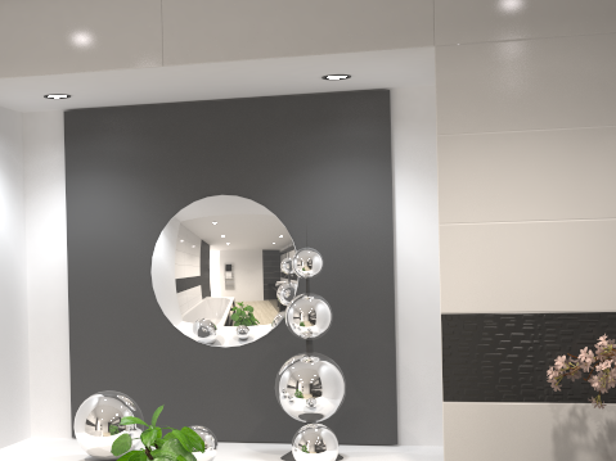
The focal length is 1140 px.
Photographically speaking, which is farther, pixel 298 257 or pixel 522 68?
pixel 298 257

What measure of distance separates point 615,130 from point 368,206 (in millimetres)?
1187

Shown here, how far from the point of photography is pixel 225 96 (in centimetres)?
458

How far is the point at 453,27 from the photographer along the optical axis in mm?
3661

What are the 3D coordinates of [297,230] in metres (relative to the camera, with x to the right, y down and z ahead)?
(-0.04, 0.00, 4.57)

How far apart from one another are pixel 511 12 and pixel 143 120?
1.69 m

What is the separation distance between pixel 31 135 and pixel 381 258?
1579 millimetres

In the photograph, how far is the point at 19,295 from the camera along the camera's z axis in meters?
4.71

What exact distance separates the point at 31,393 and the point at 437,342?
1724 millimetres

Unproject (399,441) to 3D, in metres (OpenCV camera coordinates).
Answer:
(0.35, 0.83, 4.51)

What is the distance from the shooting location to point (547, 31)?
361 cm

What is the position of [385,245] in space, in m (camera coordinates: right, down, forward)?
(0.30, 0.06, 4.51)

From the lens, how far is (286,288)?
455 centimetres

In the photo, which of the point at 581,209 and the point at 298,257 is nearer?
the point at 581,209

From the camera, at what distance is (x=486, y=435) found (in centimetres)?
362

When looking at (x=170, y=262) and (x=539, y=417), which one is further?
(x=170, y=262)

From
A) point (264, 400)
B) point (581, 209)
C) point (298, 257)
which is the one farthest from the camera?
point (264, 400)

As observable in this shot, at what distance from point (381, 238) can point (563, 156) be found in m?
1.07

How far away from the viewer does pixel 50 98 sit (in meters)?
4.40

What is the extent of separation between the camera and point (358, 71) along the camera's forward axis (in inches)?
161

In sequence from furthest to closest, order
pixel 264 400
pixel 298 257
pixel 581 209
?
pixel 264 400
pixel 298 257
pixel 581 209

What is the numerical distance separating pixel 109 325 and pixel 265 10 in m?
1.60

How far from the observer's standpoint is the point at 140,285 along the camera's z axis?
467cm
